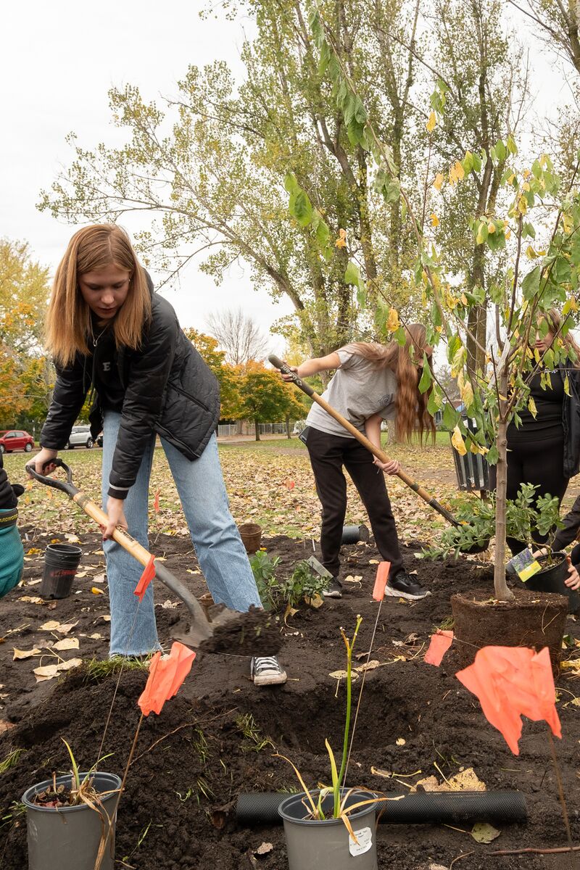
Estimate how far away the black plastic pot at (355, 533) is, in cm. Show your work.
Edges: (341, 535), (369, 535)
True span ≈ 24.8 cm
Span in the image = 369 − 341 = 28 px
Focal length ≈ 700 px
Depth = focal length × true span ÷ span in the image = 700 × 24.8 ÷ 28 = 620.0 cm
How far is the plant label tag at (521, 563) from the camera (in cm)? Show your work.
Edges: (508, 573), (534, 555)
True span ≈ 15.6 cm
Span in the image = √((534 − 508)² + (573 − 555)²) = 32 px
Depth = focal length × true span ÷ span in the image = 700 × 15.6 ÷ 32 = 341.2 cm
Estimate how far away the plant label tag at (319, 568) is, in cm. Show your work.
Edges: (309, 557), (330, 578)
True span ≈ 19.0 cm
Span in the image = √((330 − 309)² + (578 − 557)²) = 30 px
Depth = focal length × true span ÷ span in the image = 700 × 19.0 ÷ 30 = 443.3 cm
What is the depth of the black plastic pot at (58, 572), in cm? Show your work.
Edges: (64, 544), (57, 600)
True span ≈ 37.9 cm
Span in the image = √((64 − 57)² + (600 − 544)²) = 56 px
Depth = focal length × true span ÷ span in the image = 700 × 37.9 ÷ 56 = 473.8 cm
